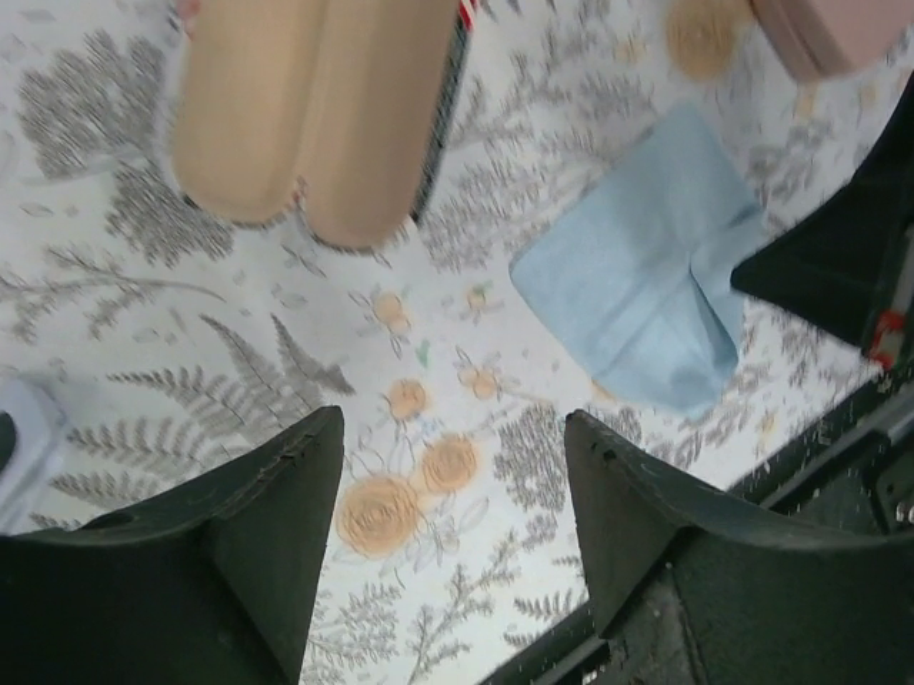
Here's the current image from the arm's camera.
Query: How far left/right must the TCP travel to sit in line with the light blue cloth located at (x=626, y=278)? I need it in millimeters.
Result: Maybe 88 millimeters right.
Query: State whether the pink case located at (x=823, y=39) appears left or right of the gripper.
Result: Should be right.
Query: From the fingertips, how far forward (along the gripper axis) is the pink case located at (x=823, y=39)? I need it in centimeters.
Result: Roughly 21.6 centimeters.
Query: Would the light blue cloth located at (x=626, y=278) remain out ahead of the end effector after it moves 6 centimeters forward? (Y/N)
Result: Y
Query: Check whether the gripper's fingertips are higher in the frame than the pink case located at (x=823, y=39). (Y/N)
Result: N.
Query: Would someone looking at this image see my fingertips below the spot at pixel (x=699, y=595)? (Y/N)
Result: N.
